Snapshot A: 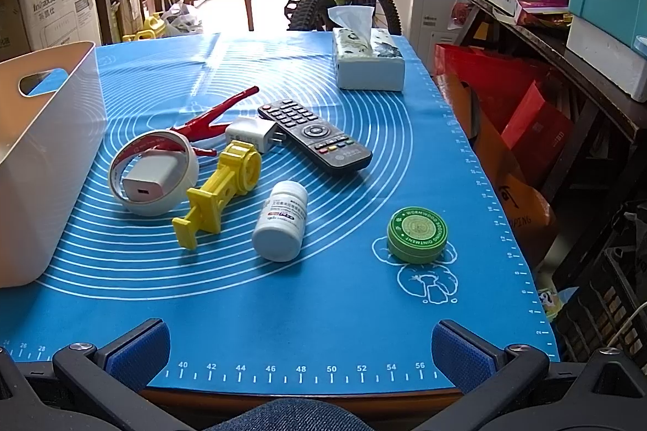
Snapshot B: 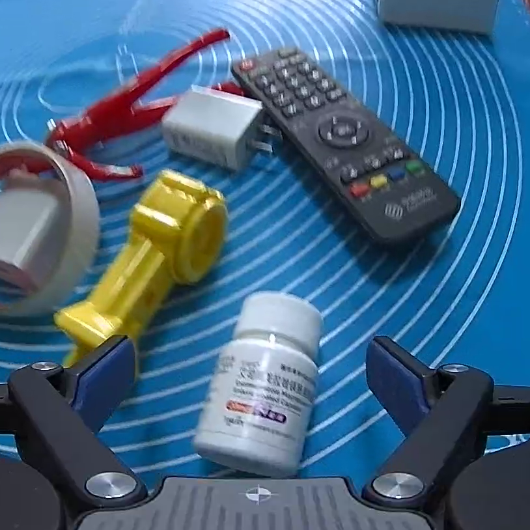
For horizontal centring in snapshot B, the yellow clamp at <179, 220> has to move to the right.
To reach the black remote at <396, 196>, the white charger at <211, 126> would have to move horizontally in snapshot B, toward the right.
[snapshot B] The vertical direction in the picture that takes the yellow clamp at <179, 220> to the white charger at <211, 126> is up.
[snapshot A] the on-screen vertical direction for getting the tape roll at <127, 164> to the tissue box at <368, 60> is up
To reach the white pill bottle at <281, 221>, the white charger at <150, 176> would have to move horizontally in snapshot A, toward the right.
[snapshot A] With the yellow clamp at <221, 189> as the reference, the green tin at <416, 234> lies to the right in the picture.
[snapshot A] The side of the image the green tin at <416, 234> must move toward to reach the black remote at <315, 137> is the left.
